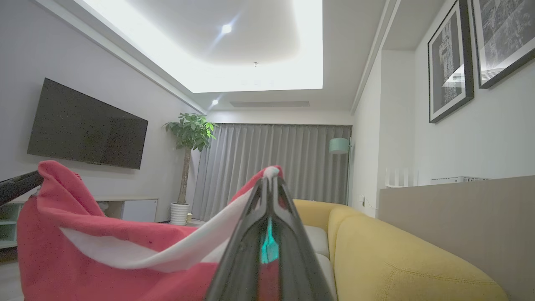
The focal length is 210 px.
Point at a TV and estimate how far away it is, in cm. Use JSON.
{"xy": [84, 131], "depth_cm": 221.1}
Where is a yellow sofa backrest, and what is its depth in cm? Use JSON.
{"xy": [393, 266], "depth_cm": 49.5}
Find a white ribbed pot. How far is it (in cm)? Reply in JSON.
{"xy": [179, 209], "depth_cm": 357.7}
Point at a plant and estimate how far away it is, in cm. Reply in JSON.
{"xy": [192, 131], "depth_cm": 360.2}
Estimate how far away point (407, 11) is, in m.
1.460
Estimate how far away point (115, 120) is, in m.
2.549
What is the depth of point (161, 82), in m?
3.261
